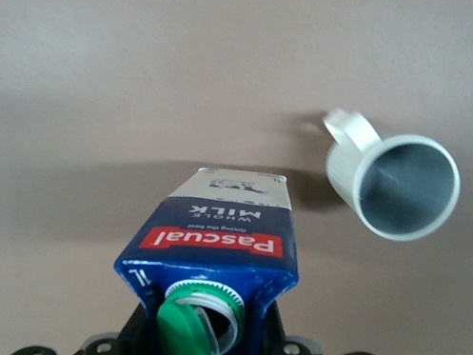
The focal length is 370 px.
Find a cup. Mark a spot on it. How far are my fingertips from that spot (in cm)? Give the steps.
Where the fingertips would meet: pixel (208, 331), depth: about 16.4 cm
Cup: pixel (398, 180), depth: about 36.5 cm
Ahead = object depth - fingertip depth = 36.5 - 16.4 = 20.1 cm
Right of the fingertips: about 17.6 cm
Down from the fingertips: about -7.3 cm
Straight-line distance = sqrt(ahead^2 + right^2 + down^2) = sqrt(20.1^2 + 17.6^2 + (-7.3)^2) = 27.7 cm
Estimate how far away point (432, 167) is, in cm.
30.8
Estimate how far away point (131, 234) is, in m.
0.40
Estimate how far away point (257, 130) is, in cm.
36.6
